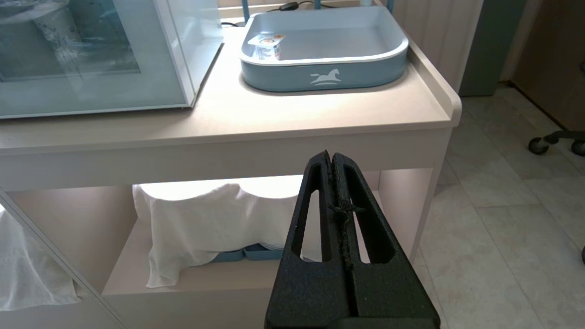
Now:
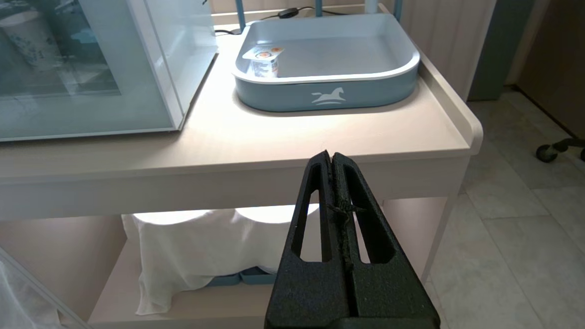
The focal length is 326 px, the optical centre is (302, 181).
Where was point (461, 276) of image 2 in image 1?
[454, 260]
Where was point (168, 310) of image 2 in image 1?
[176, 283]
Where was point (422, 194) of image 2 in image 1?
[409, 165]
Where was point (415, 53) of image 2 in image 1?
[404, 39]
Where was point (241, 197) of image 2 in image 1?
[245, 168]
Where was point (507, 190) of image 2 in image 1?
[500, 180]
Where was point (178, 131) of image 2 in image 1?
[190, 107]
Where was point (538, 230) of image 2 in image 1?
[528, 218]
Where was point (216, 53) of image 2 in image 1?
[222, 43]
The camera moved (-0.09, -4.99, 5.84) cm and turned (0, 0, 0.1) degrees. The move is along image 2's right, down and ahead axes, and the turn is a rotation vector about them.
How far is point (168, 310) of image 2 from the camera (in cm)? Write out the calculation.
Same point in image 1: (176, 283)
Lens distortion: small
Without the rotation = (176, 283) rotated by (0, 0, -0.1) degrees = (176, 283)
Shift in y = 283 - 310 = -27 px
Pixels from centre = 283 - 181 = 102 px
Depth = (focal length × move down - pixels from centre × move ahead) / shift = (326 × (-4.99) - 102 × 5.84) / (-27) = (-1626.74 - 595.68) / (-27) = -2222.42 / (-27) = 82.3 cm
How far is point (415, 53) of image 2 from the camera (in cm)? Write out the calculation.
Same point in image 1: (404, 39)
Lens distortion: small
Without the rotation = (404, 39) rotated by (0, 0, -0.1) degrees = (404, 39)
Shift in y = 39 - 53 = -14 px
Pixels from centre = 39 - 181 = -142 px
Depth = (focal length × move down - pixels from centre × move ahead) / shift = (326 × (-4.99) - (-142) × 5.84) / (-14) = (-1626.74 - (-829.28)) / (-14) = -797.46 / (-14) = 57.0 cm
